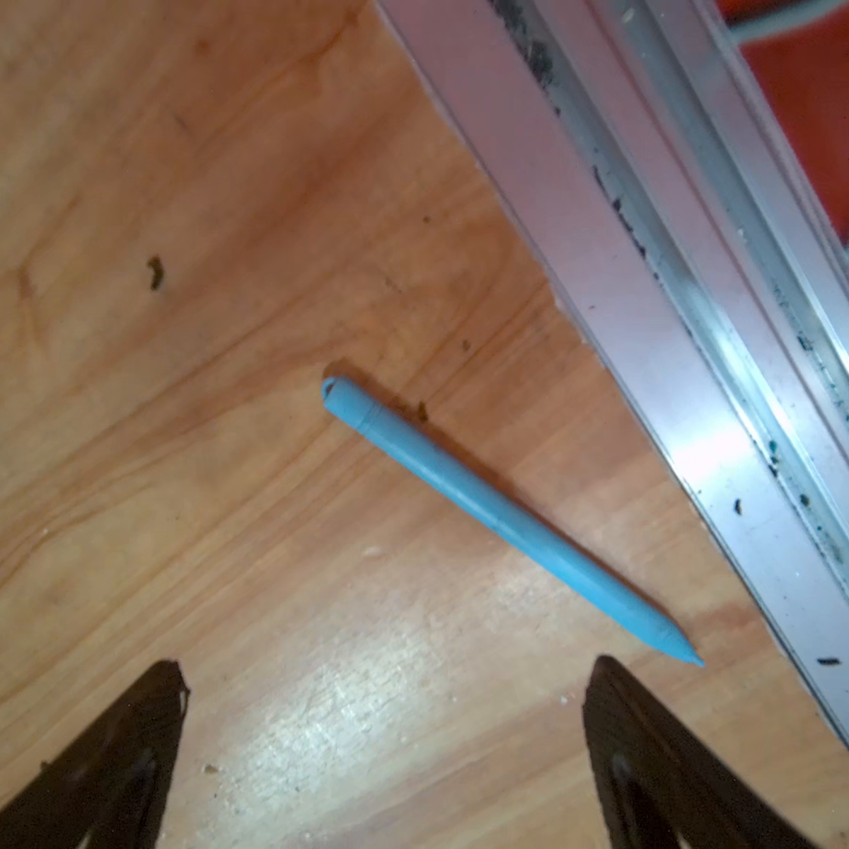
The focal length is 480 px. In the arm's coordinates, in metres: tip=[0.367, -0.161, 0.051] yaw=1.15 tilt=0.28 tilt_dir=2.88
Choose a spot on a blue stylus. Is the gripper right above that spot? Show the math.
Blue stylus: at (511, 517)
Going straight down, the gripper lands at: (395, 590)
Gap right in the picture ~ 0.030 m
Gap up in the picture ~ 0.022 m
Picture right, in the arm's axes = (cos(yaw), sin(yaw)) = (cos(1.15), sin(1.15)) = (0.408, 0.913)
Picture up, in the arm's axes = (-sin(yaw), cos(yaw)) = (-0.913, 0.408)
Move = gap right * picture right + gap up * picture up = 0.030 * (0.408, 0.913) + 0.022 * (-0.913, 0.408) = (-0.008, 0.036) m
Target = tip + move = (0.367, -0.161) + (-0.008, 0.036) = (0.359, -0.125) m
Distance to move = sqrt((-0.008)**2 + 0.036**2) = 0.037 m
Lined up (within 0.02 m)? 0.037 >= 0.02, so no
